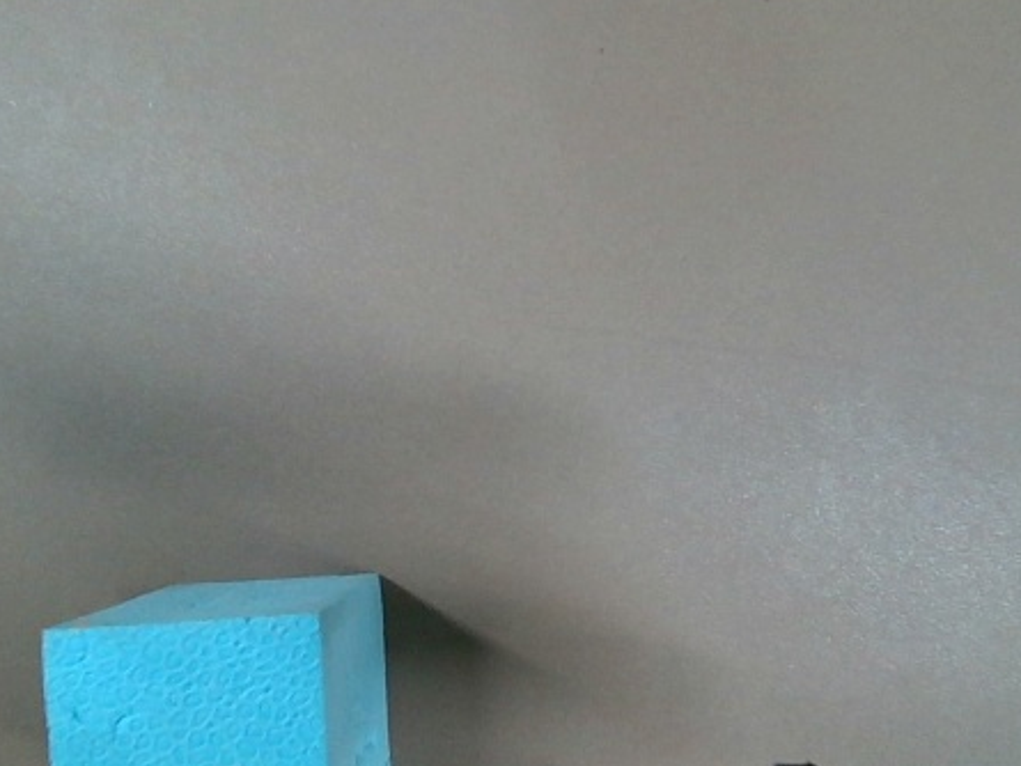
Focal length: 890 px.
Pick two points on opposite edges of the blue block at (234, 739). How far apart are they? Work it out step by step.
Actual size ~ 7.7 cm
Endpoints: (50, 749), (387, 732)
Size in the image = sqrt((387 - 50)**2 + (749 - 732)**2) = 337 px
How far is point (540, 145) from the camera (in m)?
0.24
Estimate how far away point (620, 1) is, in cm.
24.2
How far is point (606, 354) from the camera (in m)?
0.24
